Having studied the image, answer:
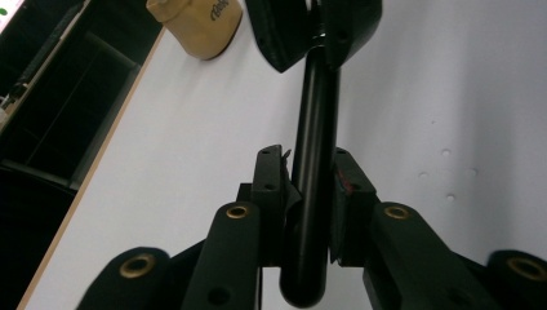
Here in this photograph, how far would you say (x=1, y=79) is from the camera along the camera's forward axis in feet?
4.84

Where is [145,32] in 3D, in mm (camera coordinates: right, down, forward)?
(-796, -757, 1719)

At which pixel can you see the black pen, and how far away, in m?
(312, 160), 0.084 m

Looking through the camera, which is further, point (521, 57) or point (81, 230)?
point (81, 230)

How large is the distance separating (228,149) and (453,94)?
16.2cm

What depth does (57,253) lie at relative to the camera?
356mm

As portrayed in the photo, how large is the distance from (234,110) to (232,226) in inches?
7.96

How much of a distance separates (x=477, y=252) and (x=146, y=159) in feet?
1.03

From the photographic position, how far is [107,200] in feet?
1.10

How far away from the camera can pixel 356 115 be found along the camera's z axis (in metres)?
0.17

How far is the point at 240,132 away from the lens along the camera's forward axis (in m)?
0.24

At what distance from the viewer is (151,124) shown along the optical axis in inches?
14.09

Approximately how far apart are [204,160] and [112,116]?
1.61 m

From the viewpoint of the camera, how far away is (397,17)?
0.19 m

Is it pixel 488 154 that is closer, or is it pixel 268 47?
pixel 268 47

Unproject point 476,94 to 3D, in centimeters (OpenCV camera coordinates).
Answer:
(10.1, -3.0, 13.8)

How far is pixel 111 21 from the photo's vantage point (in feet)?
5.12
